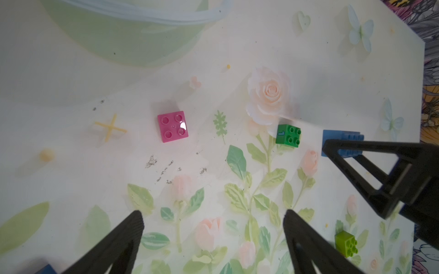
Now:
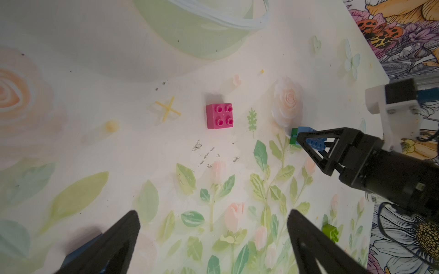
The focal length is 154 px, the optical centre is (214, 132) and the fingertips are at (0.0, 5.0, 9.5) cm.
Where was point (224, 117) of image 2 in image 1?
[174, 128]
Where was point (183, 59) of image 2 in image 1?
[123, 71]
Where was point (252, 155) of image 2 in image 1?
[225, 163]
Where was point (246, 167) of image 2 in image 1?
[218, 177]
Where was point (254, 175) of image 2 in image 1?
[230, 186]
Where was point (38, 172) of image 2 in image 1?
out of view
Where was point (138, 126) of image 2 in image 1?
[78, 151]
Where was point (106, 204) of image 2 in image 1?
[50, 235]
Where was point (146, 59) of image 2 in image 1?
[80, 79]
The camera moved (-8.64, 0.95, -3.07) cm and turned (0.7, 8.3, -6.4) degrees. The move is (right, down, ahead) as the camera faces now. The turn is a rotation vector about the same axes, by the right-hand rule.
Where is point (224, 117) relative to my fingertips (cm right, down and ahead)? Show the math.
Same point in image 1: (174, 128)
Lens distortion: small
With the camera's turn undone = (174, 128) rotated by (-0.7, -8.3, 6.4) degrees = (150, 124)
Disparity in x = 150 - 224 = -74 px
Pixels from centre = 150 - 214 = -64 px
Depth = (focal length · move right - pixels from centre · move ahead) / disparity = (154 · (-8.64) - (-64) · (-3.07)) / (-74) = (-1330.56 - 196.48) / (-74) = -1527.04 / (-74) = 20.6 cm
Right of the camera = (x - centre x) · depth / focal length = (224 - 214) · 20.6 / 154 = 1.3 cm
Down from the camera = (y - centre y) · depth / focal length = (117 - 132) · 20.6 / 154 = -2.0 cm
Offset = (right, down, depth) - fingertips = (1.3, -2.0, 20.6) - (0.0, 5.0, 9.5) = (1.3, -7.0, 11.1) cm
Would closing now pinch that exact spot? no
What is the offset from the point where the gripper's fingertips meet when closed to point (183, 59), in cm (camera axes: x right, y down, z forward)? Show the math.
Same point in image 1: (123, 71)
Lens distortion: small
With the camera's turn undone = (123, 71) rotated by (-0.7, -8.3, 6.4) degrees = (99, 55)
Disparity in x = 99 - 183 = -84 px
Pixels from centre = 99 - 214 = -115 px
Depth = (focal length · move right - pixels from centre · move ahead) / disparity = (154 · (-8.64) - (-115) · (-3.07)) / (-84) = (-1330.56 - 353.05) / (-84) = -1683.61 / (-84) = 20.0 cm
Right of the camera ≈ -4.0 cm
Down from the camera ≈ -9.0 cm
Offset = (right, down, depth) - fingertips = (-4.0, -9.0, 20.0) - (0.0, 5.0, 9.5) = (-4.0, -14.0, 10.5) cm
Would closing now pinch that exact spot? no
